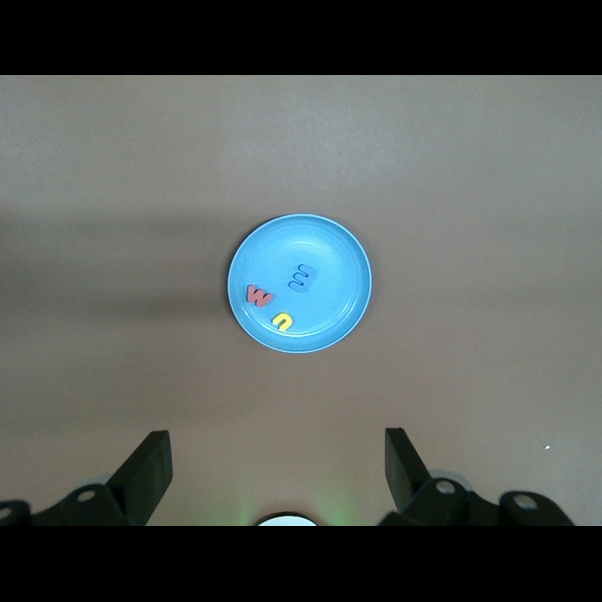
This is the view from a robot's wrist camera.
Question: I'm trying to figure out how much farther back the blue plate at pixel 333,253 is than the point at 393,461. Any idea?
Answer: 0.368 m

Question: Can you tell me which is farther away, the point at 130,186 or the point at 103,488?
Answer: The point at 130,186

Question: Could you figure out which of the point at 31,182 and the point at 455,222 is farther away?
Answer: The point at 455,222

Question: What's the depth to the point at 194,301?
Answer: 0.510 m

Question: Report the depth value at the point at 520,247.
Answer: 0.538 m

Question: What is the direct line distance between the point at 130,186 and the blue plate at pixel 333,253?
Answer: 0.275 m

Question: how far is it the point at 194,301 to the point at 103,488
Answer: 0.420 m

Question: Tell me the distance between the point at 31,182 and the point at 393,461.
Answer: 0.518 m

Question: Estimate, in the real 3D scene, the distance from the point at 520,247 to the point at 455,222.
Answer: 0.114 m

